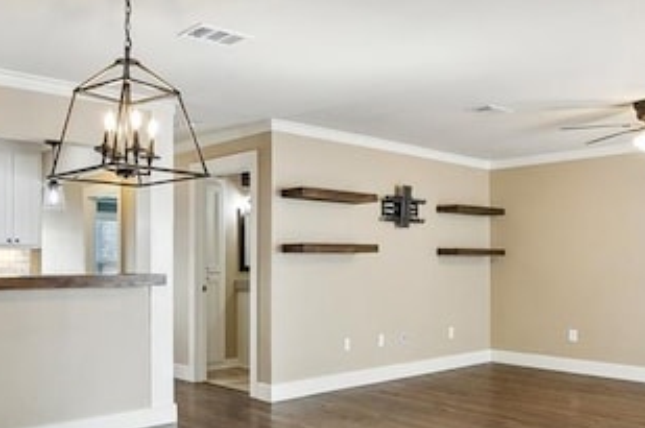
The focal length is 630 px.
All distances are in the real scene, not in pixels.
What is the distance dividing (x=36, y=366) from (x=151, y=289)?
40.7 inches

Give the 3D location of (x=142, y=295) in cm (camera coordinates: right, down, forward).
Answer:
(-135, 61, 456)

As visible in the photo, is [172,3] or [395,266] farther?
[395,266]

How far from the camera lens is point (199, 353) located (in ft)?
20.5

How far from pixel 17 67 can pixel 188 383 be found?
354cm

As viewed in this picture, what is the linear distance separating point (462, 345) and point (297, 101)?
4.11 metres

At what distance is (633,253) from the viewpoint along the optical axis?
7.25 m

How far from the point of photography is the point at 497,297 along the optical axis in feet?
27.0

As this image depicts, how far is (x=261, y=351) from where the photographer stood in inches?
220

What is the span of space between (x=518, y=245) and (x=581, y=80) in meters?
3.59

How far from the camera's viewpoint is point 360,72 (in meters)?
4.33

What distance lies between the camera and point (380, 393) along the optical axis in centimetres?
603

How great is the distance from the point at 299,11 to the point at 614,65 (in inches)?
88.4

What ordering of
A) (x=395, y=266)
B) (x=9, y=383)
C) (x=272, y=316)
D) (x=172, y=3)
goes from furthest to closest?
(x=395, y=266) → (x=272, y=316) → (x=9, y=383) → (x=172, y=3)

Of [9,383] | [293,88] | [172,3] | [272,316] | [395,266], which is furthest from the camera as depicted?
[395,266]

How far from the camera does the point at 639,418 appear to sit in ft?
18.0

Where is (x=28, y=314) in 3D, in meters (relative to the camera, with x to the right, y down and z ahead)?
(-1.94, 0.66, 3.89)

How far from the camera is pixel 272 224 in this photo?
5640mm

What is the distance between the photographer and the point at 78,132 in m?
4.29

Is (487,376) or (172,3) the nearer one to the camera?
(172,3)

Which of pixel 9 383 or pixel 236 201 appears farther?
pixel 236 201

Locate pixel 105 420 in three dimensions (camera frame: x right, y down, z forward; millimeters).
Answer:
(-1538, 1469, 4219)

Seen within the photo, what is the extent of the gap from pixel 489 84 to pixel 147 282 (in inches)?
110
